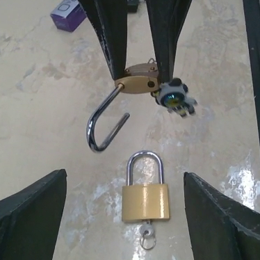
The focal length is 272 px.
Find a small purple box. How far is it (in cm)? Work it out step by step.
Pixel: (67, 12)
Edge pixels: (58, 4), (78, 24)
Size in pixels = √((78 − 58)² + (24 − 4)²) = 28 px
Real size ≈ 6.0 cm
Depth = focal length × real size ÷ size in pixels = 272 × 6.0 ÷ 28 = 58.3 cm
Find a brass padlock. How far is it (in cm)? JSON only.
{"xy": [140, 80], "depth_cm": 17.9}
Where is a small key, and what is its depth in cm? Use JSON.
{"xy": [149, 232], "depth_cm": 36.3}
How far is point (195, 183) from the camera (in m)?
0.122
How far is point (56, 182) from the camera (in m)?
0.130
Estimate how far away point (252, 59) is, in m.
0.504
